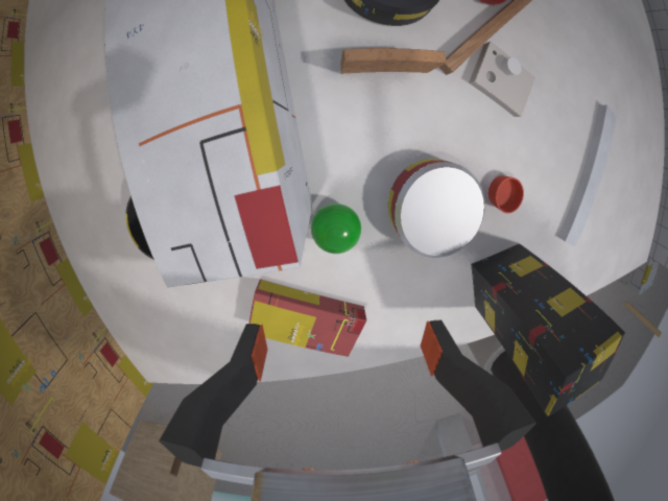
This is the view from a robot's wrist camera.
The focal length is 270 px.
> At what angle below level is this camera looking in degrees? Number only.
65
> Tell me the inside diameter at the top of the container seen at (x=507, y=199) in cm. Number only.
3.4
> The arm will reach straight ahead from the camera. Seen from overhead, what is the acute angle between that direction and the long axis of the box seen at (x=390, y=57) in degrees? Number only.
87
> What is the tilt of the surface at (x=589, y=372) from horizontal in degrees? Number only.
0
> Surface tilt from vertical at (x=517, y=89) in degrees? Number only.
90
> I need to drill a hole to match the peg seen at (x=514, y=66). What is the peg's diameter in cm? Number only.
1.7
